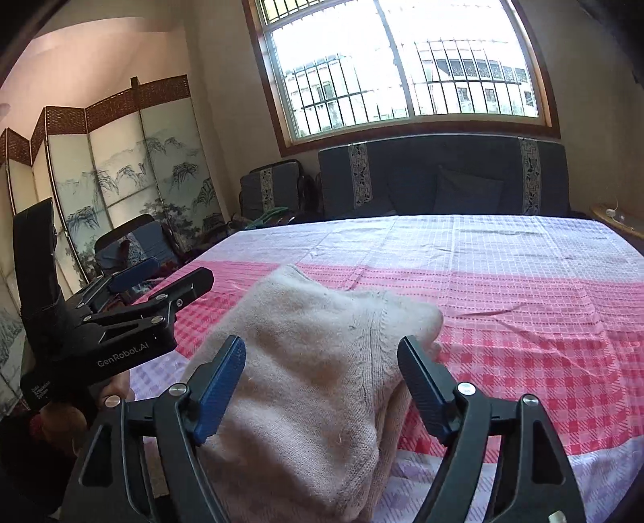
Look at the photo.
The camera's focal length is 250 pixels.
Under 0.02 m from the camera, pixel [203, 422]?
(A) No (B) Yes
(A) No
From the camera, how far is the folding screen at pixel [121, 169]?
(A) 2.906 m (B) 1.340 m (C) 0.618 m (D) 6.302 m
(B) 1.340 m
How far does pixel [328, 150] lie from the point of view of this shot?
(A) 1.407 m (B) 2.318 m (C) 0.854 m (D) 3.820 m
(A) 1.407 m
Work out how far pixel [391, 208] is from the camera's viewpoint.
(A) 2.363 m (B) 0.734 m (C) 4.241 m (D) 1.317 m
(D) 1.317 m
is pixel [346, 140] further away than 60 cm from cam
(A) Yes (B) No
(A) Yes
